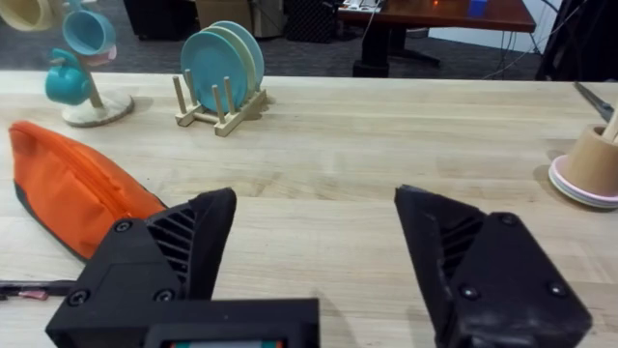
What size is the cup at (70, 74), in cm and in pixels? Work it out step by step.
Real span ≈ 6.3 cm
Endpoints: (64, 102), (75, 57)
Span in pixels = √((75 − 64)² + (102 − 57)²) = 46 px
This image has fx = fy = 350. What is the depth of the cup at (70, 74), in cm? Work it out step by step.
Depth = focal length × real span / span in pixels = 350 × 6.3 / 46 = 47.9 cm
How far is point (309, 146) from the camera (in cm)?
48.0
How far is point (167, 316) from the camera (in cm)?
9.9
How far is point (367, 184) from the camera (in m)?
0.420
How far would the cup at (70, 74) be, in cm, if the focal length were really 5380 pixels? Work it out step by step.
Depth = focal length × real span / span in pixels = 5380 × 6.3 / 46 = 736.8 cm
